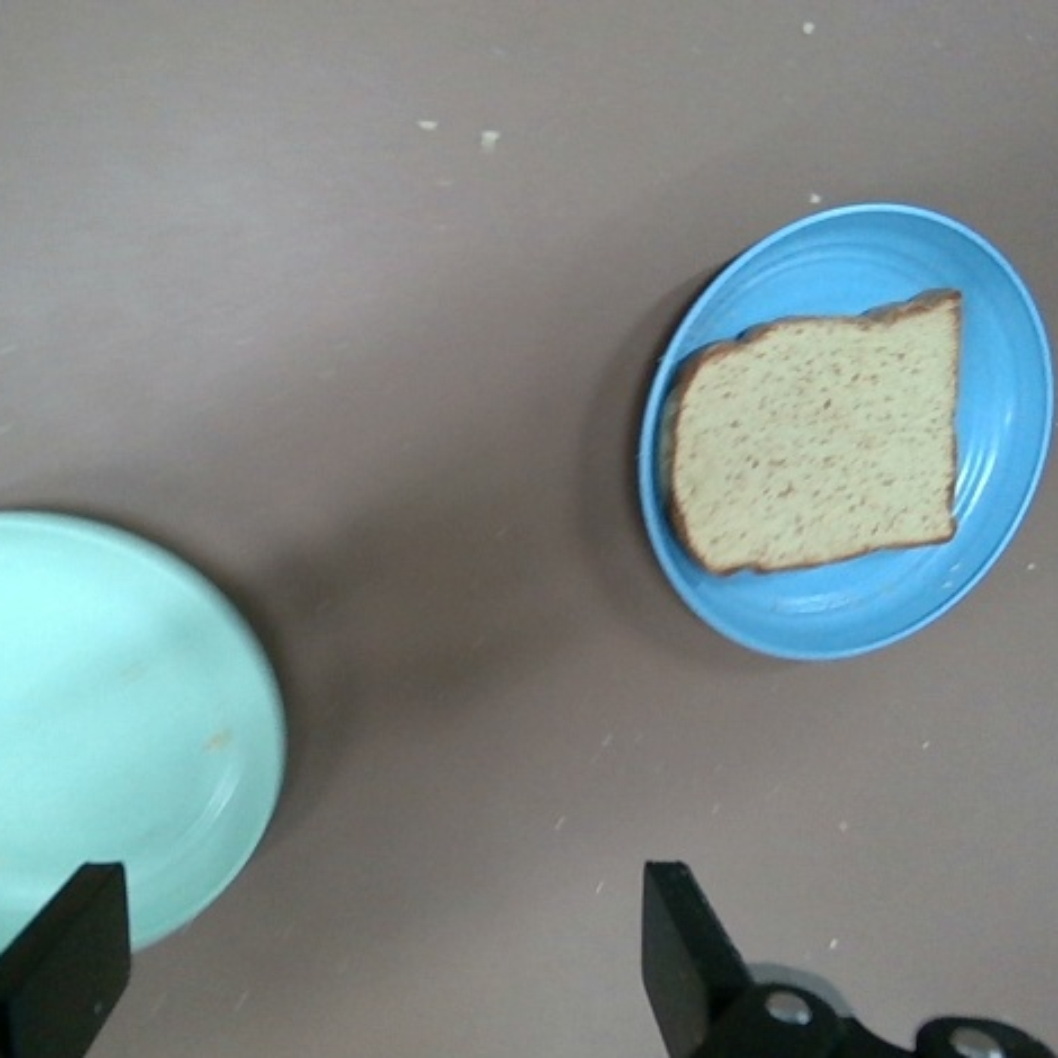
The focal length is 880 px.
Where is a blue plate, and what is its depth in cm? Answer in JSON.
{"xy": [845, 259], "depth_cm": 37.4}
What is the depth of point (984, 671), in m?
0.45
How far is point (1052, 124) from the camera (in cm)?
38.1
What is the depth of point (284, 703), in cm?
38.5
